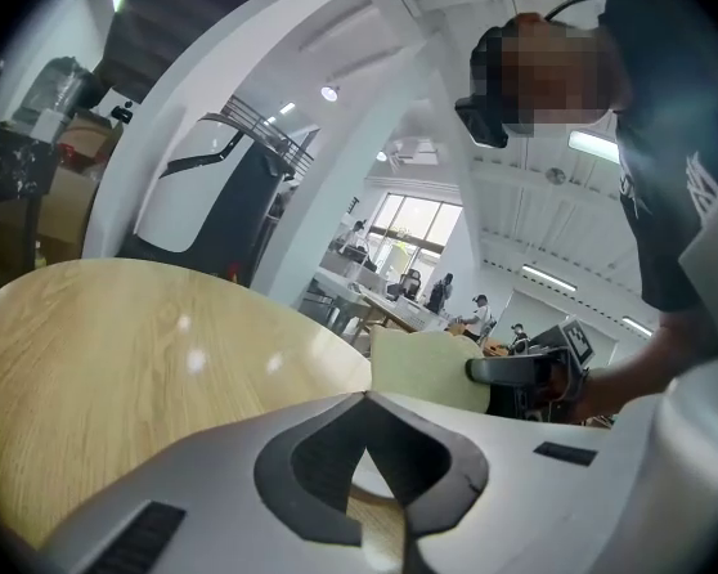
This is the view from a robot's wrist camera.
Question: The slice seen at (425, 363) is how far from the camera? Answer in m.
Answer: roughly 0.180 metres

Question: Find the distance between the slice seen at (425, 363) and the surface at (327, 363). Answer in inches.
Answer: roughly 8.2 inches

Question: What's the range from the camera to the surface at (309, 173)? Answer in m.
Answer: roughly 0.967 metres

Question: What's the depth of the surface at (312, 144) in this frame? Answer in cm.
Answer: roughly 611.9 centimetres

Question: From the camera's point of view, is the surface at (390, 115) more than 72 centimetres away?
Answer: yes

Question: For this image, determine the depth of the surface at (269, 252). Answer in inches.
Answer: roughly 38.4 inches

